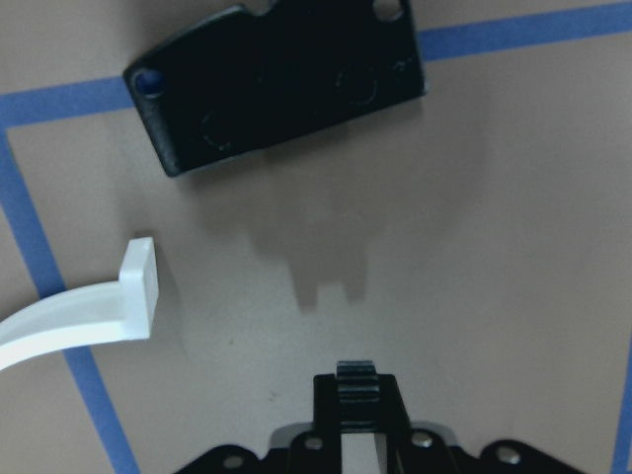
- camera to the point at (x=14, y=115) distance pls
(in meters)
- 0.14 meters
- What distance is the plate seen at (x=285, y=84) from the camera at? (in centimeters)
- 14 centimeters
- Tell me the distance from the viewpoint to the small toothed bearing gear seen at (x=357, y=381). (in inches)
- 6 inches
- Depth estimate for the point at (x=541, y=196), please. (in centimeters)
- 18 centimeters
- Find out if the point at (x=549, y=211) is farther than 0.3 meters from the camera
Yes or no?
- no
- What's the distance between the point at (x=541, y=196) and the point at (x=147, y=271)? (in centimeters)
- 15 centimeters
